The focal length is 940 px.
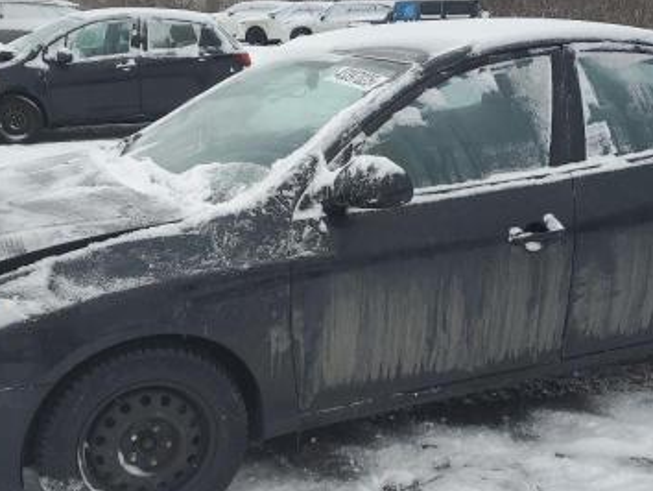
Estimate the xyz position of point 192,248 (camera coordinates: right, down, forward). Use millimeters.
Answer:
(-422, 9, 2974)

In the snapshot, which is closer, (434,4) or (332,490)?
(332,490)

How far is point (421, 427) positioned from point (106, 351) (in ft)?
4.77

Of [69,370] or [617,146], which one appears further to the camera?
[617,146]

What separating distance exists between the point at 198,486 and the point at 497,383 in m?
1.20

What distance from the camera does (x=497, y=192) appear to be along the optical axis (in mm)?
3401

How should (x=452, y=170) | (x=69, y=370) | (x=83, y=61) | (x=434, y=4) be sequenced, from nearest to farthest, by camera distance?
(x=69, y=370), (x=452, y=170), (x=83, y=61), (x=434, y=4)

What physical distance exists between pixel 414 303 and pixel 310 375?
445 millimetres

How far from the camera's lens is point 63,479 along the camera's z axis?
9.61 feet

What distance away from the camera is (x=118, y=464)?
300 centimetres

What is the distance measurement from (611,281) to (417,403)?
2.99 feet

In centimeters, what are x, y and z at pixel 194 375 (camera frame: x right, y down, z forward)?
(-42, 42, 300)

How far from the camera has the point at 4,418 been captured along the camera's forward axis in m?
2.80

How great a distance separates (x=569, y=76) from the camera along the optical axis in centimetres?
366

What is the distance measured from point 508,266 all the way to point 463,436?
2.47 feet

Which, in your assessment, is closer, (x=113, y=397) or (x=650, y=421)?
(x=113, y=397)

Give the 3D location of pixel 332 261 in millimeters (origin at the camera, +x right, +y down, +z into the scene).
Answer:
(22, 53, 3132)

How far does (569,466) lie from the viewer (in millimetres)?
3453

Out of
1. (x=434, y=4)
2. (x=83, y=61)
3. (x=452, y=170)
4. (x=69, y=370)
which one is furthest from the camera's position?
(x=434, y=4)

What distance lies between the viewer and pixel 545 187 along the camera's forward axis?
348 cm

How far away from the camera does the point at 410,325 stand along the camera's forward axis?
3.32 metres

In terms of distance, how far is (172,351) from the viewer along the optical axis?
9.72 feet

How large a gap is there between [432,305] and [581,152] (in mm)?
868
